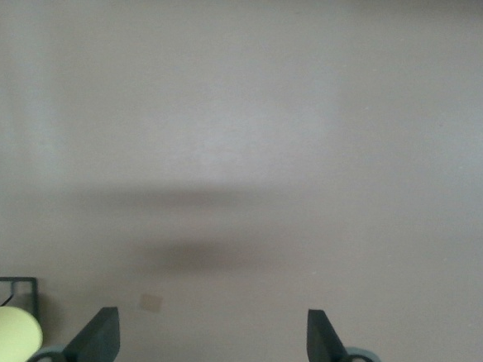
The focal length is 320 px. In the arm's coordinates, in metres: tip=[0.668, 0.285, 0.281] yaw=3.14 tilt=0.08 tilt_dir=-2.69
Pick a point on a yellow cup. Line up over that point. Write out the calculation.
Yellow cup: at (3, 340)
Spot straight below the gripper: (213, 226)
Gap right in the picture ≈ -0.234 m
Gap up in the picture ≈ -0.106 m
Picture right, in the arm's axes = (cos(yaw), sin(yaw)) = (cos(3.14), sin(3.14)) = (-1.000, 0.002)
Picture up, in the arm's axes = (-sin(yaw), cos(yaw)) = (-0.002, -1.000)
Move = gap right × picture right + gap up × picture up = -0.234 × (-1.000, 0.002) + (-0.106) × (-0.002, -1.000) = (0.234, 0.106) m
Goal = tip + move = (0.668, 0.285) + (0.234, 0.106) = (0.902, 0.391) m
Distance to move = √(0.234² + 0.106²) = 0.257 m
Already lined up (within 0.02 m)? 0.257 ≥ 0.02, so no
